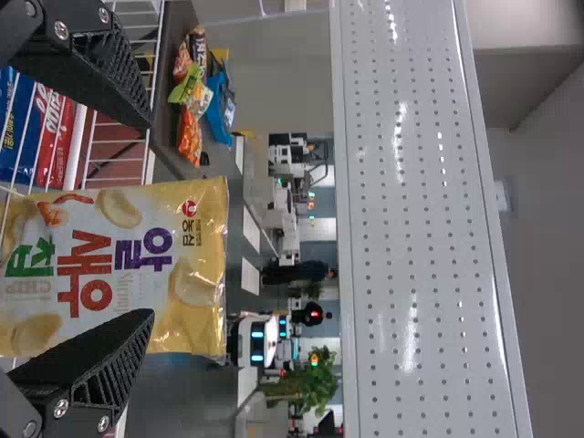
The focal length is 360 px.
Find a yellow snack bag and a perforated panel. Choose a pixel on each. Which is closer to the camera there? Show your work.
Yellow snack bag: pixel (137, 260), depth ≈ 34.2 cm
Perforated panel: pixel (411, 219), depth ≈ 41.9 cm
Comparison: 34.2 < 41.9
Closer to the camera: yellow snack bag
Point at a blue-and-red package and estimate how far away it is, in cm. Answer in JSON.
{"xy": [27, 137], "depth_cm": 41.6}
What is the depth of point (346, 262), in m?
0.41
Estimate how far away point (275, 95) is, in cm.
217.6
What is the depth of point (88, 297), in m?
0.33
